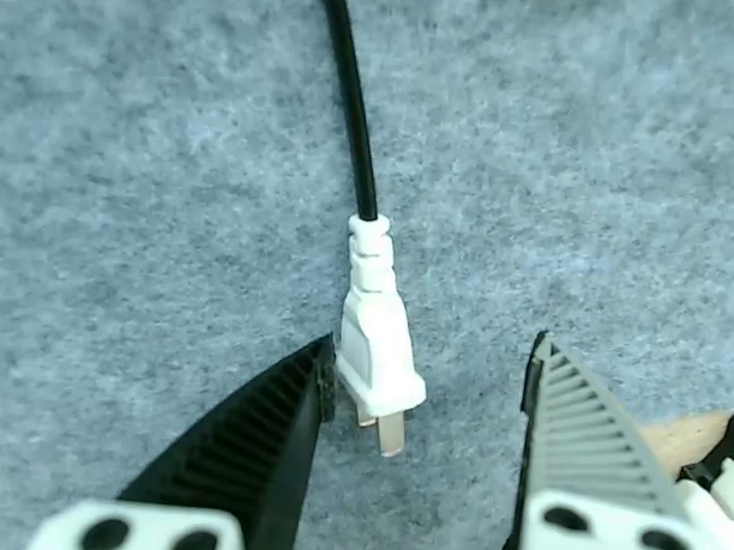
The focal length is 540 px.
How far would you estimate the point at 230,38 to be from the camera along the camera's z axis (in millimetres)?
92

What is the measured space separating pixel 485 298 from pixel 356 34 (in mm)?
64

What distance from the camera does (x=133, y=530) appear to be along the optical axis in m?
0.071

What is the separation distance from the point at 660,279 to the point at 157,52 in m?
0.119

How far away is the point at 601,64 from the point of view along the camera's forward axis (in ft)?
0.336

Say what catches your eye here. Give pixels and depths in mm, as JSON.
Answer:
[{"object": "plug", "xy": [377, 348], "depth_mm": 114}]

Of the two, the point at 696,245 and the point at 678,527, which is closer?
the point at 678,527

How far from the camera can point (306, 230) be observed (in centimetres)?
11.1

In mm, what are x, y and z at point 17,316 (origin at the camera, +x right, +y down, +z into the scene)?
(-72, 9, 113)

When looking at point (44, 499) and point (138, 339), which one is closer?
point (138, 339)

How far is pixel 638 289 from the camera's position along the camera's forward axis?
13.1cm

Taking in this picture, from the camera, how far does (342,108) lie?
0.100 meters

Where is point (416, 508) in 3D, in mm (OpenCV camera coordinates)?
(14, 67, 157)

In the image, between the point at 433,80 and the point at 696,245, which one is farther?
the point at 696,245

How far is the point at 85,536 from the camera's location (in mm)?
70

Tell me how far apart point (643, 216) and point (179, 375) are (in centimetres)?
11.1

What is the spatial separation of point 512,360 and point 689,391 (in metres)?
0.056

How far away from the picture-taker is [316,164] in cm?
10.5
